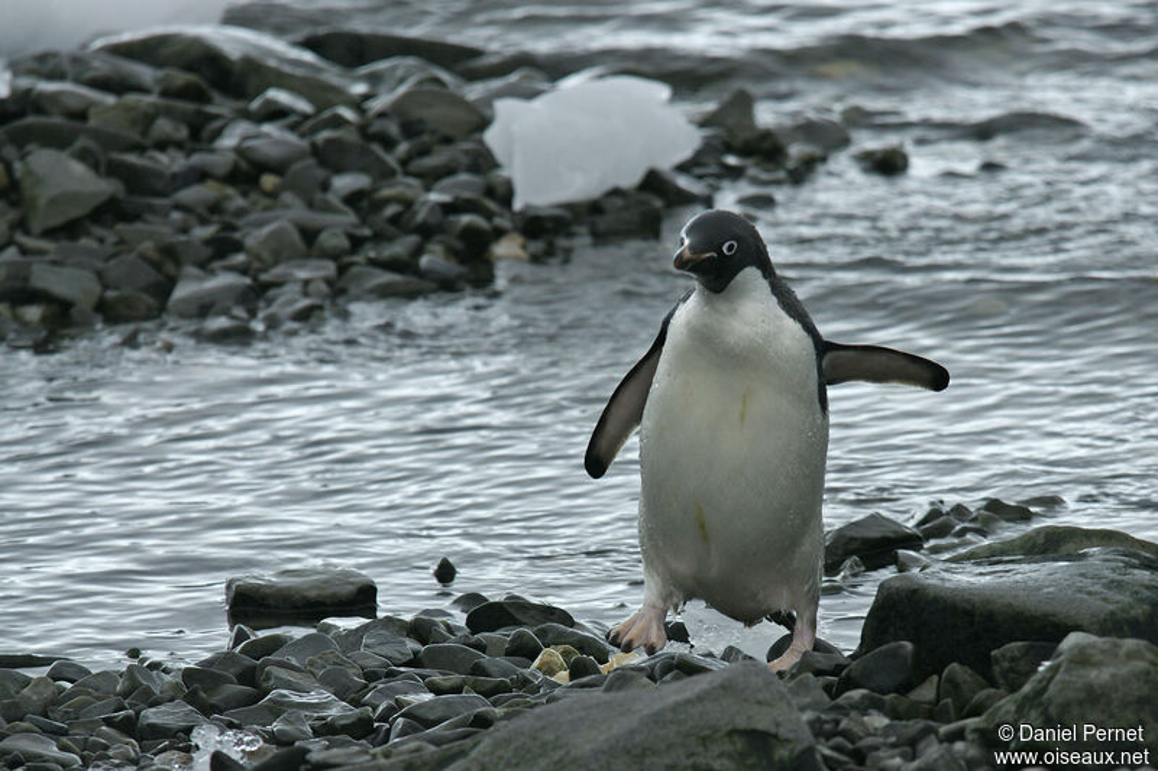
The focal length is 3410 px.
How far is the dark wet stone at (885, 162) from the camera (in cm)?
2232.8
